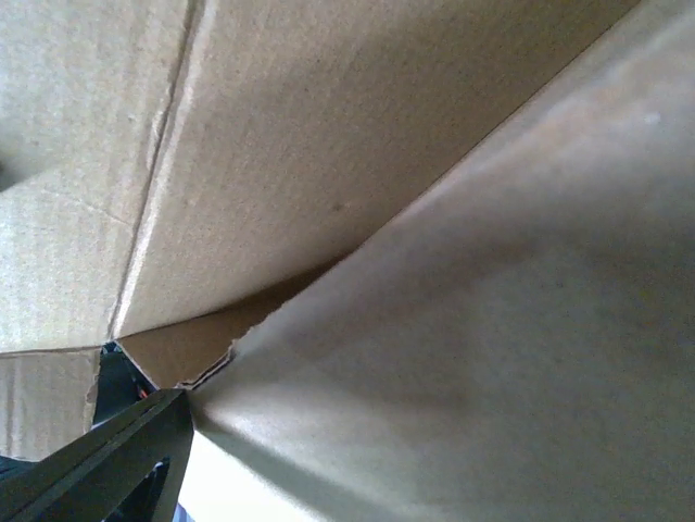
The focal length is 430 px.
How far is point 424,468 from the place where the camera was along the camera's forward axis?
0.292 ft

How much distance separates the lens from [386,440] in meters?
0.09

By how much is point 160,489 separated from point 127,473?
0.01 m

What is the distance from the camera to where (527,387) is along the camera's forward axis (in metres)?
0.09

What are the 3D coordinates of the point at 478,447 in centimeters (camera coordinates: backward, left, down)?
(-8.7, -2.7, 3.8)

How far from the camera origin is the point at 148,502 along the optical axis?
8.1cm

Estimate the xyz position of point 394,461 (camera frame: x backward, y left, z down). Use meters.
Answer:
(-0.091, -0.011, 0.043)

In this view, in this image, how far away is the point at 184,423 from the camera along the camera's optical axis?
0.10 metres

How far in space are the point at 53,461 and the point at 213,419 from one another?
1.67 inches

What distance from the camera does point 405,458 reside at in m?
0.09

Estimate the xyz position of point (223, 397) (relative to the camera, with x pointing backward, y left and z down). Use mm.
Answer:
(-101, 29, 33)

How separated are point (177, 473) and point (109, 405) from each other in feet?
1.28

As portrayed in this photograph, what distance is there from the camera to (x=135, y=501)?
0.263ft

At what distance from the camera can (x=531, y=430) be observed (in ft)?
0.28

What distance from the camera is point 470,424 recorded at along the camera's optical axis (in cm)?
8.8

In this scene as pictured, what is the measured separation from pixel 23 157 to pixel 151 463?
58mm
